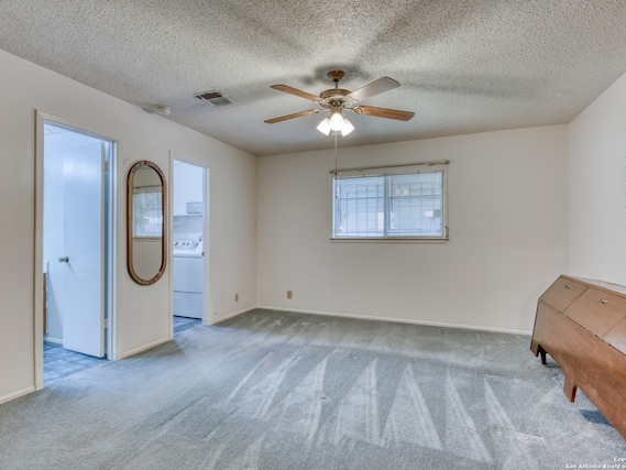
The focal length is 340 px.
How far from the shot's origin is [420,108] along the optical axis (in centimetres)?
329

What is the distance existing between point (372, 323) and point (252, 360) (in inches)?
73.3

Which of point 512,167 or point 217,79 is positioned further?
point 512,167

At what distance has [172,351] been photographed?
10.7ft

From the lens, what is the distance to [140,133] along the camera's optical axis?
3277 mm

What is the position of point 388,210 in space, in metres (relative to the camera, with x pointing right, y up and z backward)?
(1.01, 0.32, -4.52)

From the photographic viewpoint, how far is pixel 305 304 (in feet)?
16.3

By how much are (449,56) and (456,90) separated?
24.5 inches

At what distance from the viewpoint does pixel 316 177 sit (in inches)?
192

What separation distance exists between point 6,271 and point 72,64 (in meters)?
1.52

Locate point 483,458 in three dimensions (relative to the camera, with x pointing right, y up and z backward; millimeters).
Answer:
(871, -1143, -1743)

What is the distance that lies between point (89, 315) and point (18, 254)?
1.03 meters

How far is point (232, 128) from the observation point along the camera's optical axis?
3863 millimetres

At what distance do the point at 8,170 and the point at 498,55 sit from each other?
135 inches

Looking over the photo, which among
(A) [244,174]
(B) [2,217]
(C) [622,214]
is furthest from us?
(A) [244,174]

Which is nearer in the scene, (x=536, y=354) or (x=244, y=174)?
(x=536, y=354)

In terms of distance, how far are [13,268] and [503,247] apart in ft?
15.2

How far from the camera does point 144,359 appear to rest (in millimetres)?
3045

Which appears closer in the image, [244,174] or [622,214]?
[622,214]

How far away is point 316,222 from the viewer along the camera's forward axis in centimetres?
489

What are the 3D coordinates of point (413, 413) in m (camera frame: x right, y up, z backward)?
(0.64, -1.14, -2.17)

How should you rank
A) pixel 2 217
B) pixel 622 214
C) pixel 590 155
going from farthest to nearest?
pixel 590 155
pixel 622 214
pixel 2 217

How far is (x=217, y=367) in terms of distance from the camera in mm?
2882
